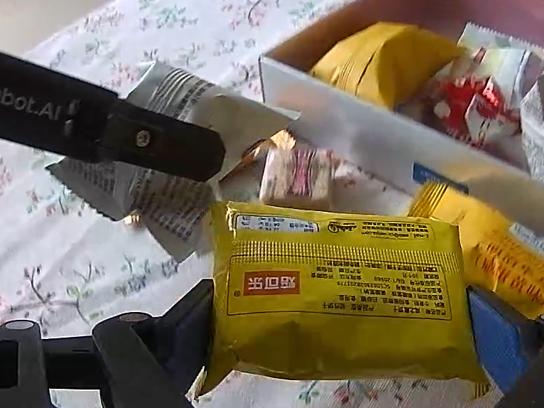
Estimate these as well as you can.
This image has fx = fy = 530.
Q: When the box at 386,143 is the comparison point, does the yellow pack at 315,293 sit farther from the camera or closer to it?
A: closer
Q: Seen in the photo, is the box at 386,143 positioned left or right of the floral cloth at 35,259?
A: right
Q: In the photo, compared with the box at 386,143, is the yellow pack at 315,293 down or up?
A: down
Q: From the camera's view, to reach the yellow pack at 315,293, which way must the floral cloth at 35,259 travel horizontally?
A: right
